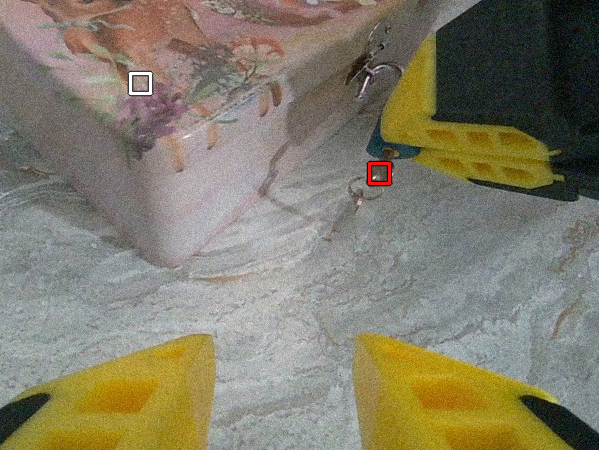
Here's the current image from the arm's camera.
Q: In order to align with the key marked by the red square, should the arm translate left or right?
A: right
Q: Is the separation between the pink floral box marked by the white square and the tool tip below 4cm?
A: nope
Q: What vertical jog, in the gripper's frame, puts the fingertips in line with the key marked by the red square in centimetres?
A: up: 1.1cm
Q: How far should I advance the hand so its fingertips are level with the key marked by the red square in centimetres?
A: about 9.2cm
